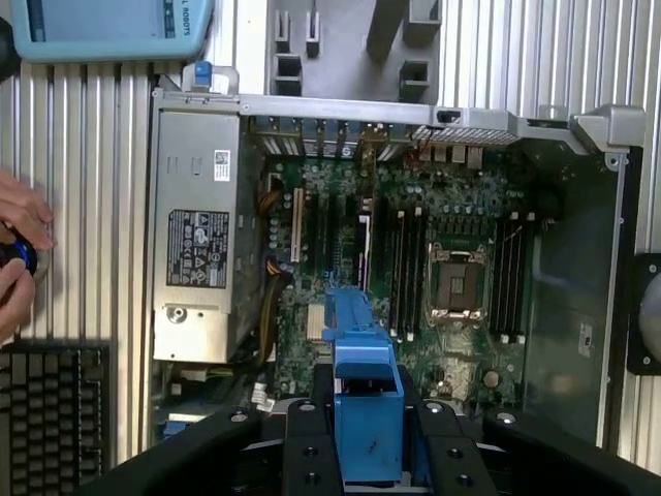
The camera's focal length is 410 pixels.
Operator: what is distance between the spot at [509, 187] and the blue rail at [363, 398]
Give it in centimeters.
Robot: About 44.6 cm apart.
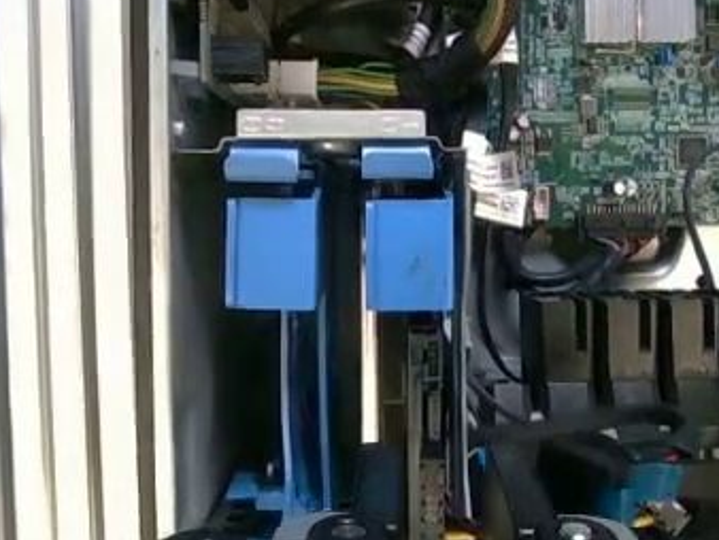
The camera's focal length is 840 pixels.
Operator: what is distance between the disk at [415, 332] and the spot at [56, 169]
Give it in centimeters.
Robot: About 21.7 cm apart.
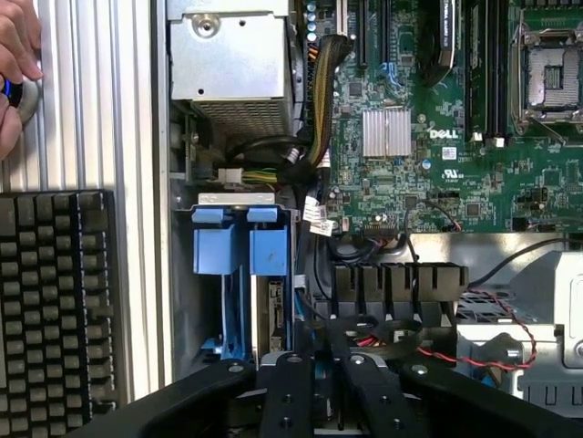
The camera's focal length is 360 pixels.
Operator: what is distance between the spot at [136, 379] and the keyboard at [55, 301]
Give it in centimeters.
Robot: About 11.7 cm apart.
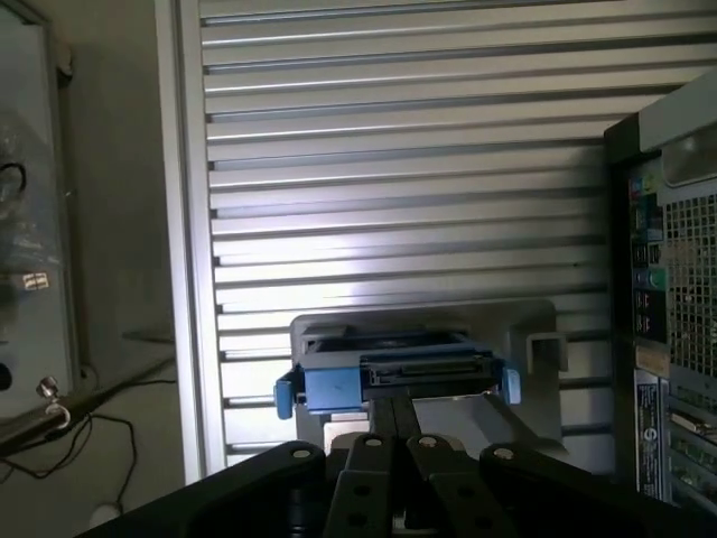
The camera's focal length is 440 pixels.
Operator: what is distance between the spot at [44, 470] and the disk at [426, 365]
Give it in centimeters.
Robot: About 147.8 cm apart.
